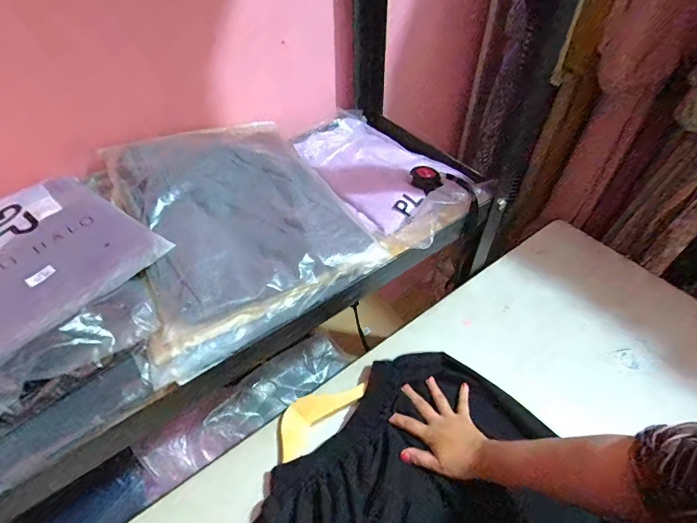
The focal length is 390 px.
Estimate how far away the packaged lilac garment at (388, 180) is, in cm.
73.5
